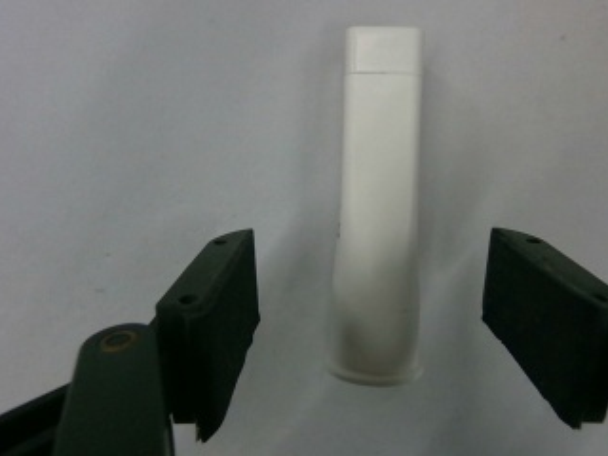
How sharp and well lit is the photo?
The photo is a little soft and grainy, with dim, even lighting and faint shadows.
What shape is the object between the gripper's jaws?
Long and narrow, with a flared end
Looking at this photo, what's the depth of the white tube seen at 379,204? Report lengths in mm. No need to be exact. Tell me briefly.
About 112 mm.
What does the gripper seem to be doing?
It seems to be lining up its open jaws around an object on a pale surface, perhaps to pick it up.
